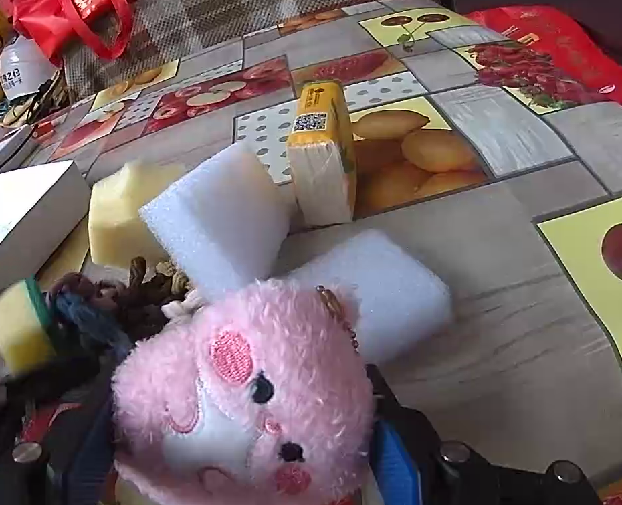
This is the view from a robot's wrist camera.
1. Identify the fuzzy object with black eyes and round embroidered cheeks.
A plush toy
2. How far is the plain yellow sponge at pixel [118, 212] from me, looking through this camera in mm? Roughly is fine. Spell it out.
one hundred seventy-one millimetres
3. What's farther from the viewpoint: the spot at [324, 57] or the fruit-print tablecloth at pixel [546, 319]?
the spot at [324, 57]
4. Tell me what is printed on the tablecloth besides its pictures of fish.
It shows fruit, not fish
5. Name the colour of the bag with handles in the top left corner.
Red
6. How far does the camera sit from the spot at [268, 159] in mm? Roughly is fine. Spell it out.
two hundred eighty-five millimetres
